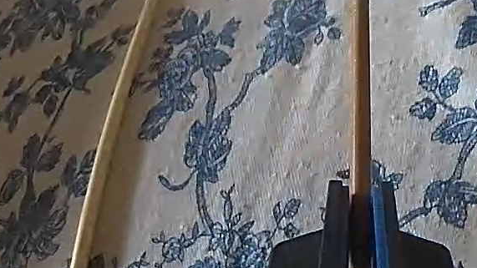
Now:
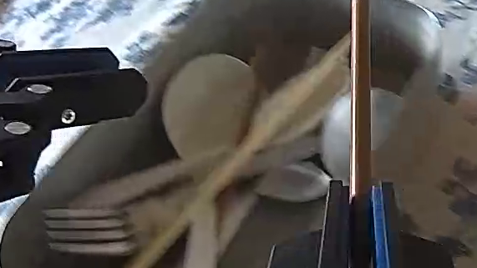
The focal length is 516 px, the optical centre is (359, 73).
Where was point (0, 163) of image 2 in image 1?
moved
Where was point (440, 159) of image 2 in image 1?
out of view
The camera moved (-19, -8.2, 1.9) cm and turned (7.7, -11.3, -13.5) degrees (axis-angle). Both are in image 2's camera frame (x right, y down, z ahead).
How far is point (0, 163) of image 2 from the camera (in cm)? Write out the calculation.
In image 1: it moved, so can't triangulate
Estimated depth: about 10.1 cm
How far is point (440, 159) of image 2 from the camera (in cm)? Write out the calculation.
In image 1: out of view, so can't triangulate
Estimated depth: about 24.3 cm
